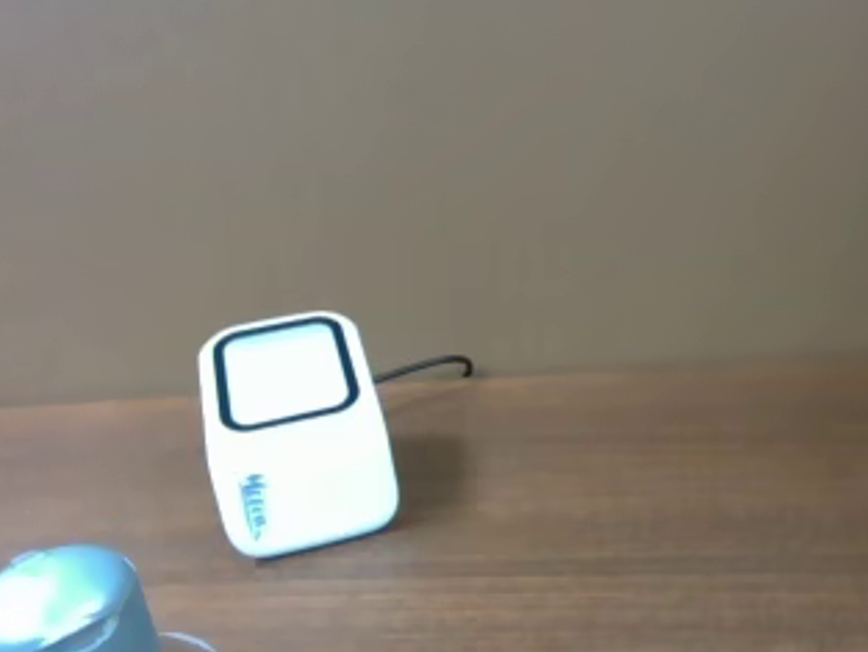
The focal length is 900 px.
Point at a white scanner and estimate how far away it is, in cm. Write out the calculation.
Position in the image: (298, 442)
Edge pixels: (205, 452), (380, 412)
Size in pixels = sqrt((380 - 205)**2 + (452 - 412)**2) = 180 px
Actual size ~ 8.9 cm
Depth = focal length * actual size / size in pixels = 900 * 8.9 / 180 = 44.5 cm
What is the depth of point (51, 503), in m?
0.53
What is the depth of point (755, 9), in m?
0.52
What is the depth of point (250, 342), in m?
0.50
